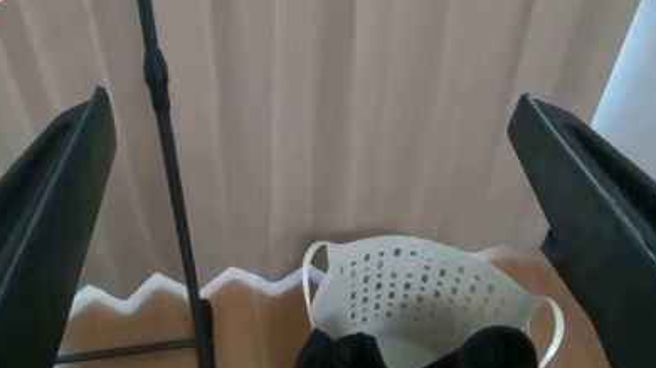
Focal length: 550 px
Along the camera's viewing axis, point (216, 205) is one thousand two hundred seventy-eight millimetres out.
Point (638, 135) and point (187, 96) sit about nine hundred forty millimetres from each other.
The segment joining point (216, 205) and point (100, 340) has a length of four hundred thirteen millimetres.
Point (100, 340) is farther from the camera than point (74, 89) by two hundred seventy-nine millimetres.
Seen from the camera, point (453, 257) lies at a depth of one thousand one hundred seventy millimetres.
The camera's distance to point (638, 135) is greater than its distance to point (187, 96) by one hundred fifty-nine millimetres.
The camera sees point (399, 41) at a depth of one thousand forty-seven millimetres.
